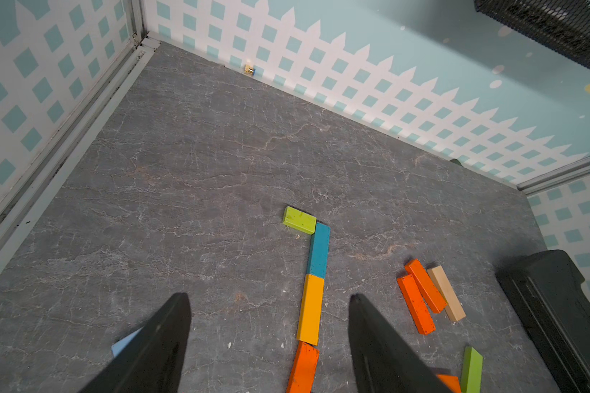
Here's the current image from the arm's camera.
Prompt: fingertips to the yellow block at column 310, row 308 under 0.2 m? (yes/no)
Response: No.

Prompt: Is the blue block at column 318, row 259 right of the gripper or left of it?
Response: I'm going with right.

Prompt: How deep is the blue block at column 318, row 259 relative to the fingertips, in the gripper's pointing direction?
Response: Close to 9.7 in.

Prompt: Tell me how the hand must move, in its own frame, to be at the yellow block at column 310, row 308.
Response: Go 2.7 in to the right, 10.3 in down and 7.2 in forward.

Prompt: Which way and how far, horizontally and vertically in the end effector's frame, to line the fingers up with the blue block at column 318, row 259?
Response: In the gripper frame, pointing the fingers straight at the blue block at column 318, row 259 calls for a shift of 3.5 in to the right and 8.9 in down.

